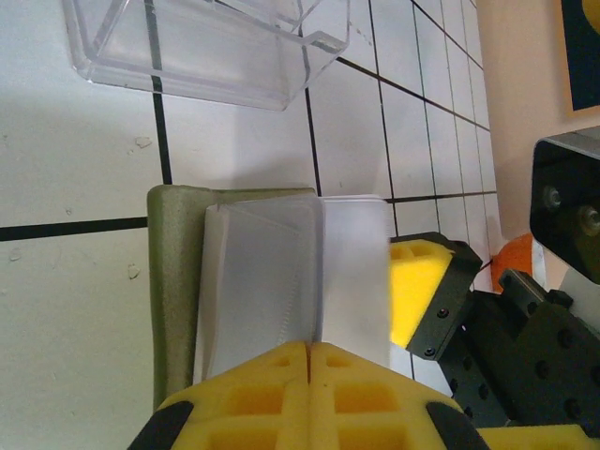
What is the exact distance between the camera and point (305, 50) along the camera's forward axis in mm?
222

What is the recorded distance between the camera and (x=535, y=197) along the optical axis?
0.446ft

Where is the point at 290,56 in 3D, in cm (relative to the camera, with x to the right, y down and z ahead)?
(-0.5, -9.7, 20.9)

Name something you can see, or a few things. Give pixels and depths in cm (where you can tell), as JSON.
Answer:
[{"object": "tabletop", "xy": [66, 310], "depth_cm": 11.4}, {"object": "clear box", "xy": [207, 48]}]

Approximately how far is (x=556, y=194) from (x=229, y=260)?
0.113 meters

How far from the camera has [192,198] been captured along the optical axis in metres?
0.148

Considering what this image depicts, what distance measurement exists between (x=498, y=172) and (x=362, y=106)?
0.474 meters

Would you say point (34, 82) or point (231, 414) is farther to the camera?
point (34, 82)

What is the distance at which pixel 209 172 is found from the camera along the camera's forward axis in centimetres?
16.1

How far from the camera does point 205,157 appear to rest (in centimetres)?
16.0

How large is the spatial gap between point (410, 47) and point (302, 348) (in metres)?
0.354

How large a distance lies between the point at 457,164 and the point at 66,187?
1.392 ft

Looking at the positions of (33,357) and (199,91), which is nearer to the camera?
(33,357)

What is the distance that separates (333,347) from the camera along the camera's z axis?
0.087 meters

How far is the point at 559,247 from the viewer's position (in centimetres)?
12.9

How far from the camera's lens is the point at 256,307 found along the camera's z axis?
0.363 ft

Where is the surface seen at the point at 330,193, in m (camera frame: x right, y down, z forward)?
(0.020, -0.021, 0.231)

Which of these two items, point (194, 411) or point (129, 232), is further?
point (129, 232)
